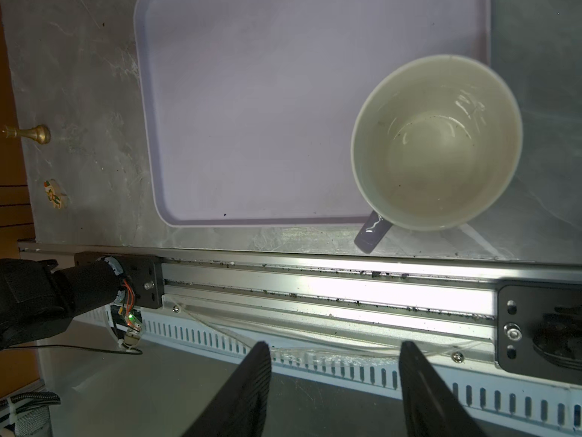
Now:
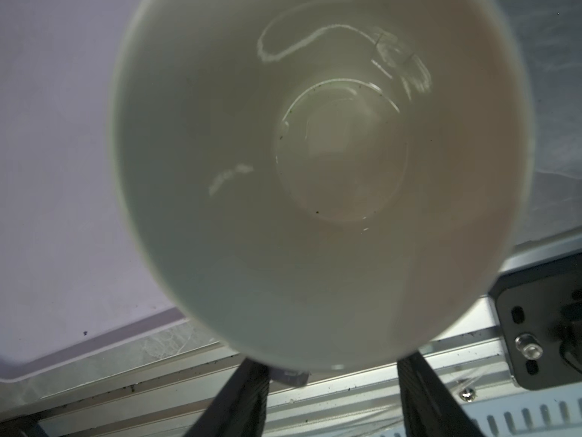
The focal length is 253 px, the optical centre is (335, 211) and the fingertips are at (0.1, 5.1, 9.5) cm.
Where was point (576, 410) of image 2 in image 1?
[538, 410]
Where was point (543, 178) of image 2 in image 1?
[554, 221]
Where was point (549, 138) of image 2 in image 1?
[564, 196]
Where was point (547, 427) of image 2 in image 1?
[511, 415]
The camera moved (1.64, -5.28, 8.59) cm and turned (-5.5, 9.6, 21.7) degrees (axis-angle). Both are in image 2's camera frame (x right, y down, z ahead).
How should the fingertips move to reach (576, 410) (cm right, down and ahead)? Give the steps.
In image 1: (538, 410)
Lens distortion: small
Corrected for the turn = (538, 410) rotated by (5.5, -9.6, -21.7) degrees = (512, 288)
Disparity in y = 288 − 410 = -122 px
Pixels from centre = 288 − 211 = 77 px
Depth = (focal length × move down − pixels from centre × move ahead) ÷ disparity = (253 × (-5.28) − 77 × 8.59) ÷ (-122) = (-1335.84 − 661.43) ÷ (-122) = -1997.27 ÷ (-122) = 16.4 cm
Right of the camera ≈ 15.7 cm
Down from the camera ≈ 12.0 cm
Offset = (right, down, depth) − fingertips = (15.7, 12.0, 16.4) − (0.1, 5.1, 9.5) = (15.6, 6.9, 6.9) cm
Between the fingers? no
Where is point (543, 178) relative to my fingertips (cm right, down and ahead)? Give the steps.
In image 1: (554, 221)
Lens distortion: small
Corrected for the turn = (554, 221) rotated by (5.5, -9.6, -21.7) degrees = (478, 131)
Disparity in x = 478 − 543 = -65 px
Pixels from centre = 478 − 335 = 143 px
Depth = (focal length × move right − pixels from centre × move ahead) ÷ disparity = (253 × 1.64 − 143 × 8.59) ÷ (-65) = (414.92 − 1228.37) ÷ (-65) = -813.45 ÷ (-65) = 12.5 cm
Right of the camera = (x − centre x) × depth ÷ focal length = (543 − 335) × 12.5 ÷ 253 = 10.3 cm
Down from the camera = (y − centre y) × depth ÷ focal length = (178 − 211) × 12.5 ÷ 253 = -1.6 cm
Offset = (right, down, depth) − fingertips = (10.3, -1.6, 12.5) − (0.1, 5.1, 9.5) = (10.2, -6.7, 3.0) cm
Between the fingers? no
